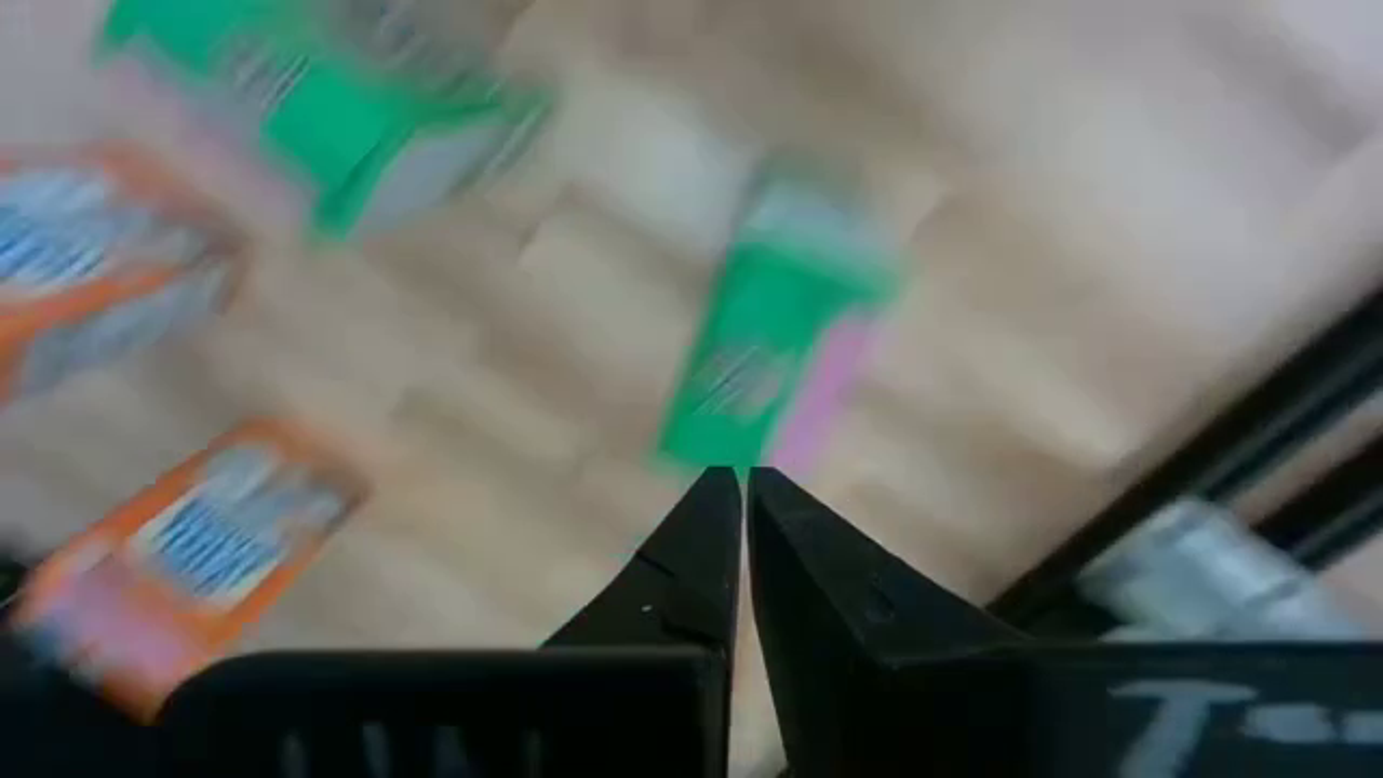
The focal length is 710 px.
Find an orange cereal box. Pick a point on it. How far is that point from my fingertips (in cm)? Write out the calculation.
Where the fingertips would meet: at (756, 501), depth ≈ 10.9 cm
Orange cereal box: at (137, 606), depth ≈ 27.0 cm
Ahead = object depth - fingertip depth = 27.0 - 10.9 = 16.1 cm
Right of the fingertips ≈ -22.5 cm
Down from the fingertips ≈ 6.9 cm
Straight-line distance = √(ahead² + right² + down²) = √(16.1² + (-22.5)² + 6.9²) = 28.5 cm
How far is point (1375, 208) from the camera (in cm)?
24.6
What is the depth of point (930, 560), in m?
0.342
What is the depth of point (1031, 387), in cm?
29.7
